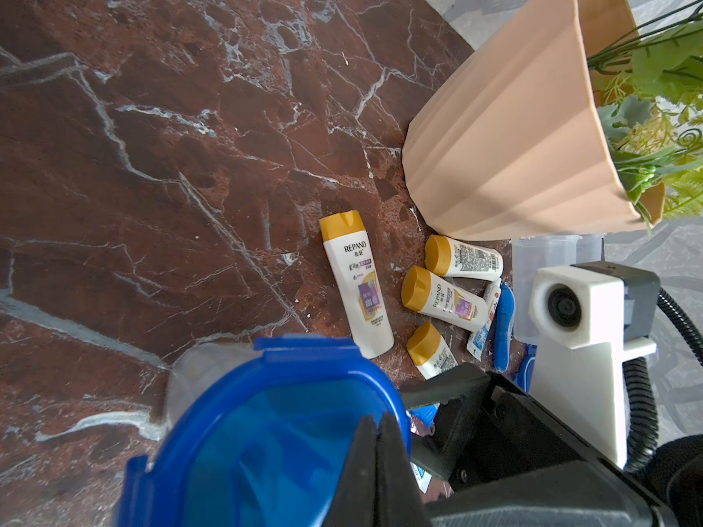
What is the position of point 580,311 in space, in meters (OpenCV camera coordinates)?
(0.106, 0.021, 0.128)

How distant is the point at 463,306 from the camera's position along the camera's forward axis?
0.317m

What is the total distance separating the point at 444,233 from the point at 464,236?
2.3 cm

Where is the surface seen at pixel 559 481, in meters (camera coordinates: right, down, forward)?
(0.080, 0.079, 0.107)

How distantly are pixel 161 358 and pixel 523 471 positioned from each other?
218 mm

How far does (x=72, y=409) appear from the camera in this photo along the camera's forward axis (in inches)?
6.89

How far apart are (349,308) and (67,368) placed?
0.172 metres

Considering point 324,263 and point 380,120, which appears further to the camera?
point 380,120

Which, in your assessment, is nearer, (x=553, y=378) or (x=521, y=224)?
(x=553, y=378)

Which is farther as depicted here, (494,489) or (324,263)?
(324,263)

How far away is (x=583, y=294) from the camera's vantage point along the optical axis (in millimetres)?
123

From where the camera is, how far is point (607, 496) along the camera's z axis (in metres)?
0.101

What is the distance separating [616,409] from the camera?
124mm

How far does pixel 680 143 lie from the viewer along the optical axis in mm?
201

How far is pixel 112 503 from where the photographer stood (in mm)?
179

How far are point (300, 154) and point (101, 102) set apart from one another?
0.425 ft

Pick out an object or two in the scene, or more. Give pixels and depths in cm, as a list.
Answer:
- pot [514,151]: 20.3 cm
- toothbrush [503,324]: 37.9 cm

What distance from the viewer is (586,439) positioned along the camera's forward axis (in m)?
0.139
